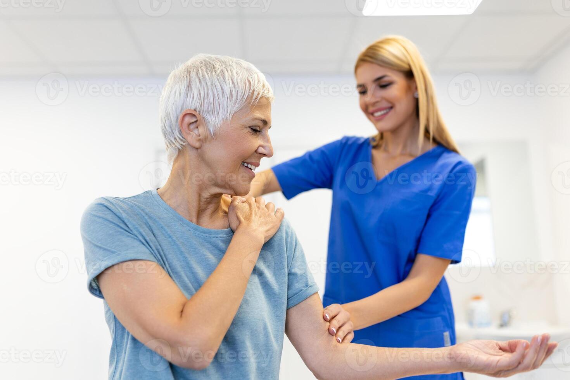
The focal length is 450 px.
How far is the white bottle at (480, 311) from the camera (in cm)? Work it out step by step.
Endpoints: (479, 295), (479, 327)
Actual span ≈ 20.0 cm
Span in pixels = 327 - 295 = 32 px
Distance = focal length × actual span / span in pixels = 450 × 20.0 / 32 = 281.2 cm
